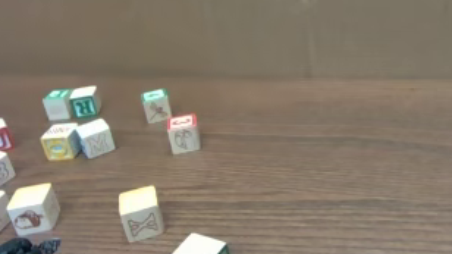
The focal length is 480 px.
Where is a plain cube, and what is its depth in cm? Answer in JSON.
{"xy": [34, 209], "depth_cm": 40.0}
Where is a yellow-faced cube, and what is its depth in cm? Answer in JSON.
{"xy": [59, 138], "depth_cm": 51.1}
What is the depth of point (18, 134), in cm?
59.3
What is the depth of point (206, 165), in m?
0.484
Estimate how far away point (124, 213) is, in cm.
37.5
